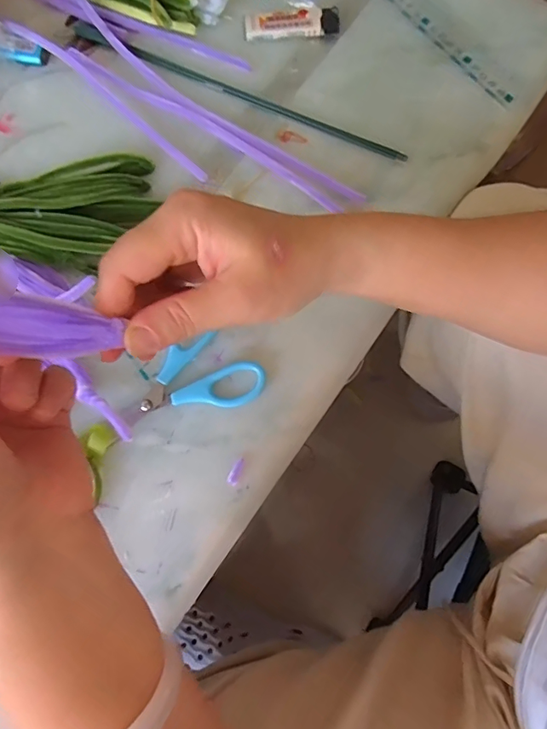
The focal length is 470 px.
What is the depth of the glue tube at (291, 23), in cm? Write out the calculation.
Edge pixels: (244, 25), (340, 21)
True span: about 7.9 cm
Apparent span = sqrt((340 - 244)^2 + (25 - 21)^2) = 96 px
Distance = focal length * true span / apparent span = 470 * 7.9 / 96 = 38.7 cm
